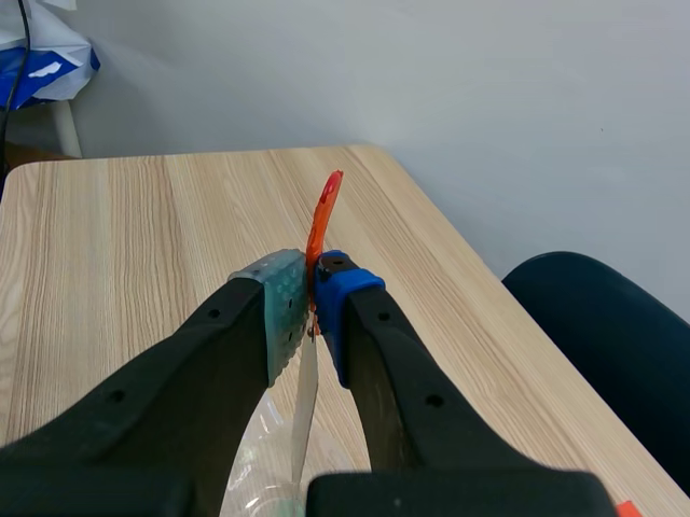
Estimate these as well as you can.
Q1. Can you tell me whether the surface at (x=608, y=155) or the surface at (x=413, y=271) is closer to the camera?
A1. surface at (x=413, y=271)

Q2. Tell me the distance from the viewpoint to the surface at (x=30, y=203). [m] Leave out the unit.
A2. 0.534

Q3. Less than 0.24 m from the camera: is that where the surface at (x=496, y=333) is?
A3. No.

